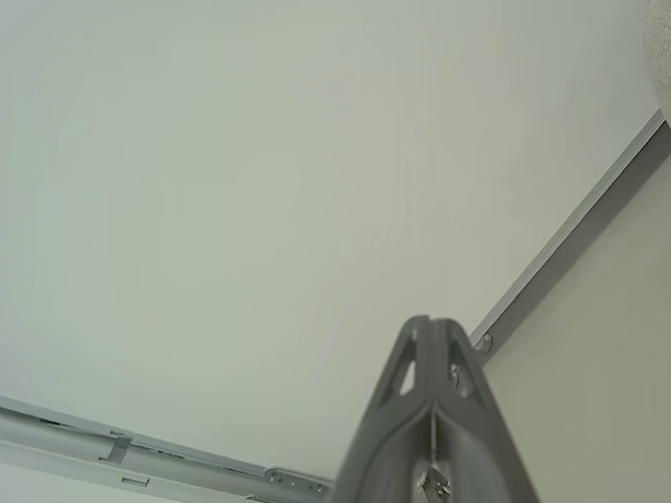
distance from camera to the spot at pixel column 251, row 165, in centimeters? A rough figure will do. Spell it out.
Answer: sixty-five centimetres
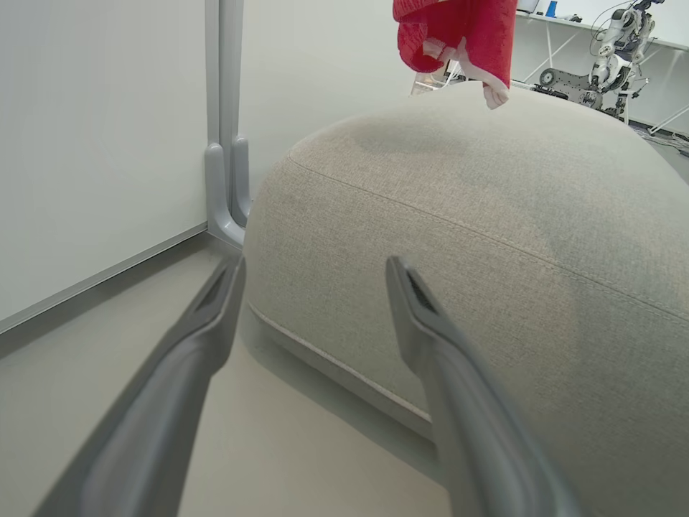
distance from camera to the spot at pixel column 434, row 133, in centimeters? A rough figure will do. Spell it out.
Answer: forty-four centimetres
